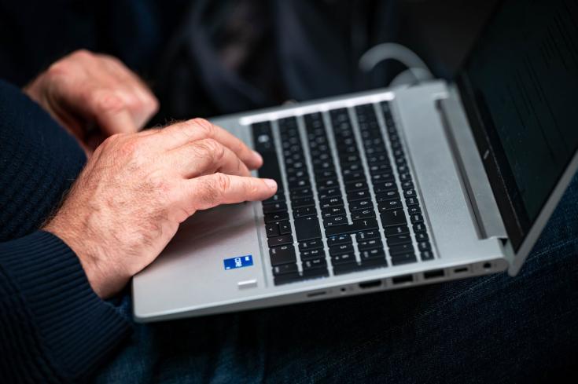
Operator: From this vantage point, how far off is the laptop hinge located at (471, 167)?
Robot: 62.4 cm
